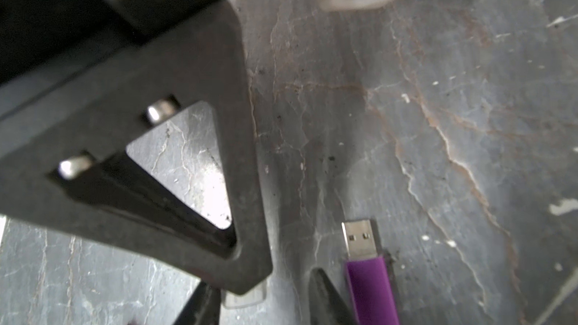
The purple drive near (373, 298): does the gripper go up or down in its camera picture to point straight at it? down
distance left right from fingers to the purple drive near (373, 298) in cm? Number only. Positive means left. -4.3
